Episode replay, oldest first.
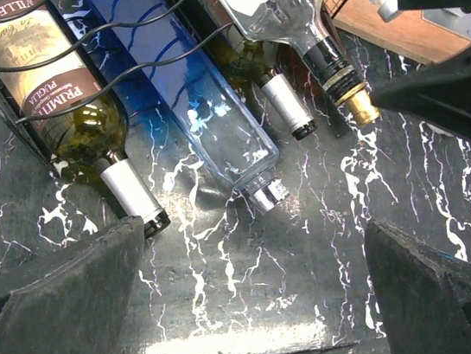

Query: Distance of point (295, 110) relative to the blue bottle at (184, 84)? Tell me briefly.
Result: Approximately 117 mm.
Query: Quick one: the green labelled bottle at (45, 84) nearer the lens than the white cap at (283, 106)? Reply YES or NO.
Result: YES
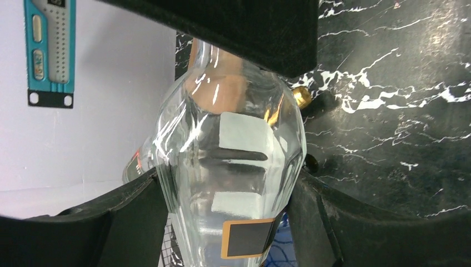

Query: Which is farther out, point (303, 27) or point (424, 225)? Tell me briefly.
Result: Point (303, 27) is the farther one.
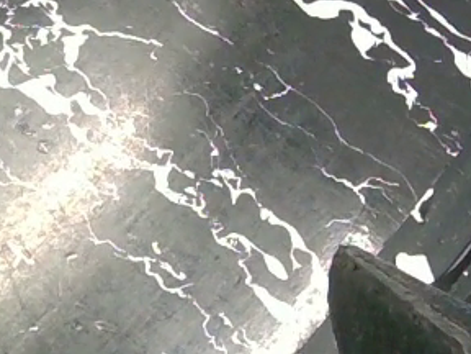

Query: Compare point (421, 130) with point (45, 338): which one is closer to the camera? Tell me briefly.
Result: Point (45, 338) is closer.
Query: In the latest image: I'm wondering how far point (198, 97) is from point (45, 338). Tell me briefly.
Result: 147 mm or so.
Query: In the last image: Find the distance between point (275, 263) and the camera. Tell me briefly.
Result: Somewhere near 364 mm.
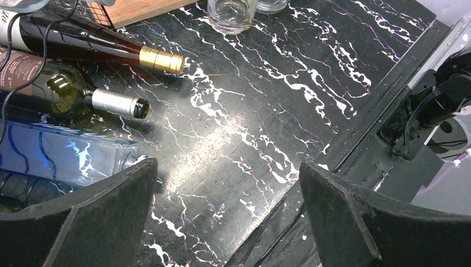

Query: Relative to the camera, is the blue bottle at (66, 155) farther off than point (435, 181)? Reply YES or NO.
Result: NO
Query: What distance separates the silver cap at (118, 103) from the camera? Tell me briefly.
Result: It's roughly 320 mm from the lens.
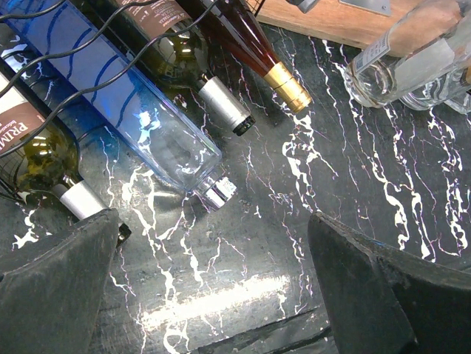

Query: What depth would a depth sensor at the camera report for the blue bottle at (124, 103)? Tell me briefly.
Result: 299 mm from the camera.
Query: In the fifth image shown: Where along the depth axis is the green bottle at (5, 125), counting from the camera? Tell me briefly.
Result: 253 mm.
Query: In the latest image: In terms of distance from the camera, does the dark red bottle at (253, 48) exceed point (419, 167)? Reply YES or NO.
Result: NO
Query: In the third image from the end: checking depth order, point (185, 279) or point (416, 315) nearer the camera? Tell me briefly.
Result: The nearer one is point (416, 315).
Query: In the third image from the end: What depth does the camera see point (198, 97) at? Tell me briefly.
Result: 378 mm, roughly.
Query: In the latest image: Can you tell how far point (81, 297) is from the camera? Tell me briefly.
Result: The camera is 108 mm from point (81, 297).
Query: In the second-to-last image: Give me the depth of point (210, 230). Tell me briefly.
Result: Roughly 340 mm from the viewpoint.
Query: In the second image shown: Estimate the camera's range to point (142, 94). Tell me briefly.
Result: It's 639 mm away.
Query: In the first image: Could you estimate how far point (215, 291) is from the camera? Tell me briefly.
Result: The camera is 381 mm from point (215, 291).
